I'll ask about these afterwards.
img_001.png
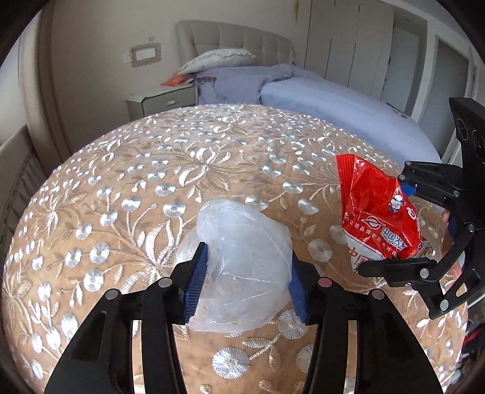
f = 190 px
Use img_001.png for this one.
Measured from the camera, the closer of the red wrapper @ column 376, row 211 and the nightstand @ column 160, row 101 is the red wrapper.
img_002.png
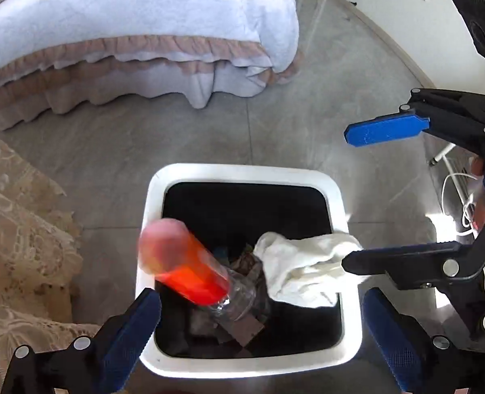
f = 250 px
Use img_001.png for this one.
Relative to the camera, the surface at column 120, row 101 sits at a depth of 1075 mm.
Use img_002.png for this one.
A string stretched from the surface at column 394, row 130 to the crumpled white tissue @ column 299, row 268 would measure 132 mm.
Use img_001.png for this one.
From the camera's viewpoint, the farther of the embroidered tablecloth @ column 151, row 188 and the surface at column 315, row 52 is the surface at column 315, row 52.
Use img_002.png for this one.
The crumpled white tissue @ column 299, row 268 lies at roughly 198 mm from the camera.
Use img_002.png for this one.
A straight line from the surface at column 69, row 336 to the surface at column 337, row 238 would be 254 mm long.
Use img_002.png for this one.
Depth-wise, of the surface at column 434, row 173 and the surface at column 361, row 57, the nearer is the surface at column 434, row 173.
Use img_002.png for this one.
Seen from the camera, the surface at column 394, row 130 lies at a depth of 135 mm.
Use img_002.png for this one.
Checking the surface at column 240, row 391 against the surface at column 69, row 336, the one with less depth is the surface at column 69, row 336.
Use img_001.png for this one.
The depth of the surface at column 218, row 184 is 216 mm.
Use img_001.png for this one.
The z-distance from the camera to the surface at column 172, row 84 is 1190 mm.
